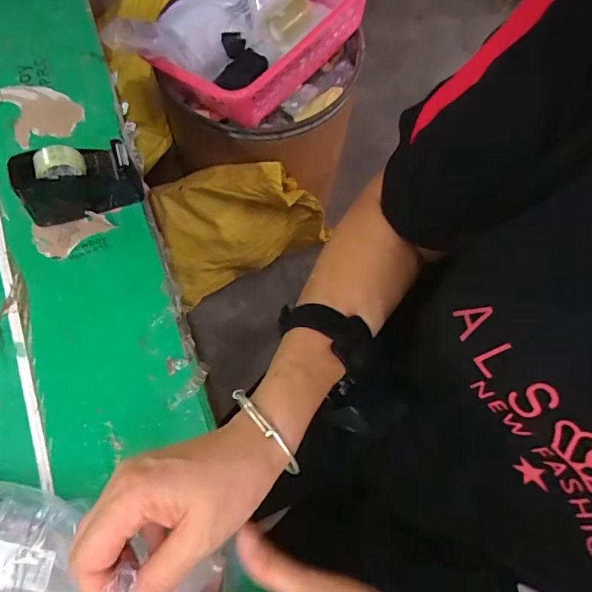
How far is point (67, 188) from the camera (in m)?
0.421
